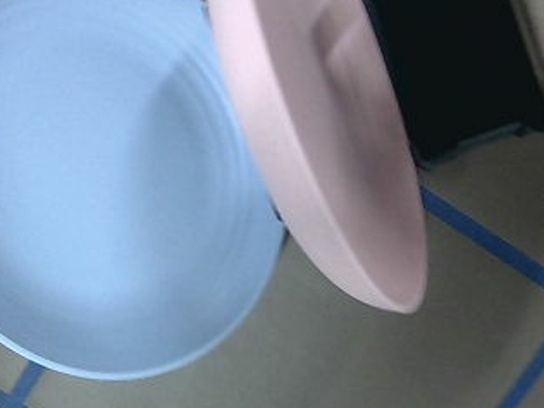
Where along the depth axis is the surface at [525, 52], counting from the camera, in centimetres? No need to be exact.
~42 cm
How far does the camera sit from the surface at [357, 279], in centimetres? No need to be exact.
~27 cm
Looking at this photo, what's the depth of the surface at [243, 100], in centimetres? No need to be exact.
~25 cm
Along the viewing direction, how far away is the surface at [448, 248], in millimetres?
~460 mm
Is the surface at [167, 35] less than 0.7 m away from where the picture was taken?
yep
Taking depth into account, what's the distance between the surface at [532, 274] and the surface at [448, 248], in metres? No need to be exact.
~0.05 m
